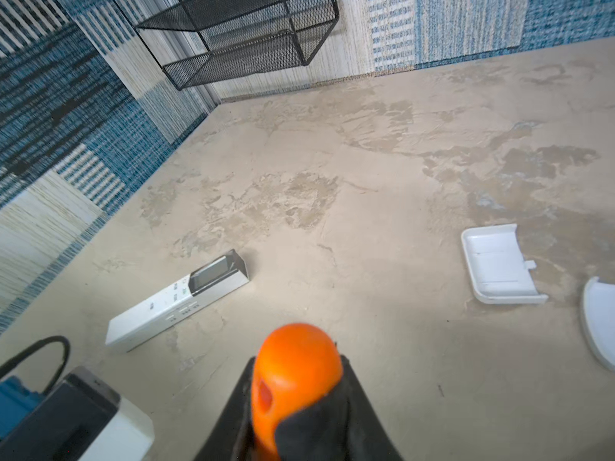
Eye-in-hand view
Camera-to-spot at (450,358) range in meters?
Answer: Estimated at 0.172 m.
So which is further, the spot at (226,297) or the spot at (256,90)?
Answer: The spot at (256,90), I'd say.
distance camera the spot at (470,74)
Measure in meters.
Answer: 0.343 m, roughly.
How much farther off is the spot at (311,187) than the spot at (509,294) in meters?
Answer: Depth difference is 0.139 m.
The spot at (30,189) is how far from the camera in meters?
Answer: It's 0.432 m away.
